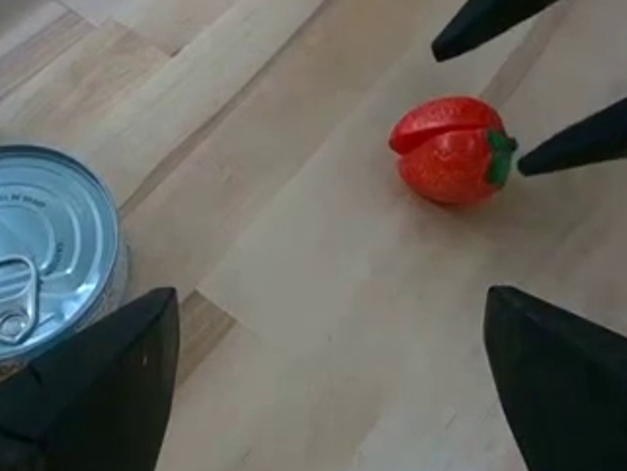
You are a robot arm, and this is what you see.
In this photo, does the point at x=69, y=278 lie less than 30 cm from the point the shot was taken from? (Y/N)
Y
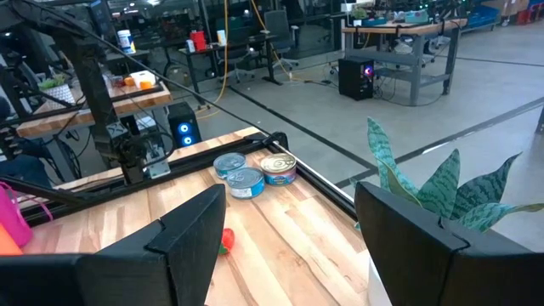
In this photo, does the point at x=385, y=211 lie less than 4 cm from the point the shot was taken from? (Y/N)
N
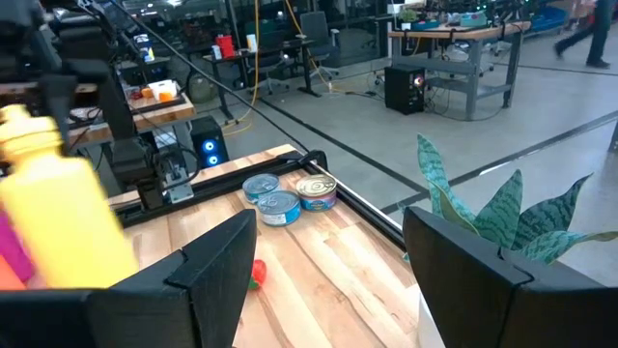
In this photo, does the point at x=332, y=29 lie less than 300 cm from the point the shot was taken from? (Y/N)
N
